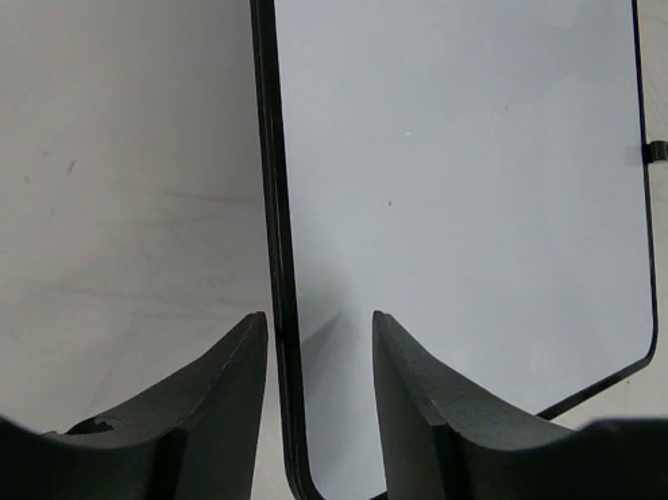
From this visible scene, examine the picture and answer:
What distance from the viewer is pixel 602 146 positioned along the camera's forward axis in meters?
0.290

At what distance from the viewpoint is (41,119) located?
1.088ft

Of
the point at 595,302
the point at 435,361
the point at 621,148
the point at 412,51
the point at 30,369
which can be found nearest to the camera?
the point at 435,361

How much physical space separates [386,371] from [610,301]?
0.708ft

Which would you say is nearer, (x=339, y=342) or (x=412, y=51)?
(x=339, y=342)

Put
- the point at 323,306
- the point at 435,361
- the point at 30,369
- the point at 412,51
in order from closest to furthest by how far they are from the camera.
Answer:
the point at 435,361 < the point at 323,306 < the point at 412,51 < the point at 30,369

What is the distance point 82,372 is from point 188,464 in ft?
1.008

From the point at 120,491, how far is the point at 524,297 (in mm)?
210

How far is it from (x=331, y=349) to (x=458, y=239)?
2.88 inches

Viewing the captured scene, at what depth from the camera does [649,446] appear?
0.108 feet

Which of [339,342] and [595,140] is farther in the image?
[595,140]

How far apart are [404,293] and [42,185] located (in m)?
0.261

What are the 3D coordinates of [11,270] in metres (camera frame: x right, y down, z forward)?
(-0.204, 0.013, 0.328)

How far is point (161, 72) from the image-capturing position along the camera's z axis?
340 mm

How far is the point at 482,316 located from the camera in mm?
212

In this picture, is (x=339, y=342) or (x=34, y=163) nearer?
(x=339, y=342)

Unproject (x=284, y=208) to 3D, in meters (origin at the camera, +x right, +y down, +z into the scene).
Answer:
(-0.015, -0.012, 0.158)

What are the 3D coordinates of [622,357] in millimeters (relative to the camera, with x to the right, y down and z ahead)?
(159, 60, 291)

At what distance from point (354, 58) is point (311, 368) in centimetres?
10.2

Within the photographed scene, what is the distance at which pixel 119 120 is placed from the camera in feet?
1.106

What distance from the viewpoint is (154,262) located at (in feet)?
1.111

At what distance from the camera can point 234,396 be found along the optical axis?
9.5 centimetres

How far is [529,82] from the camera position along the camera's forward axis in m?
0.245
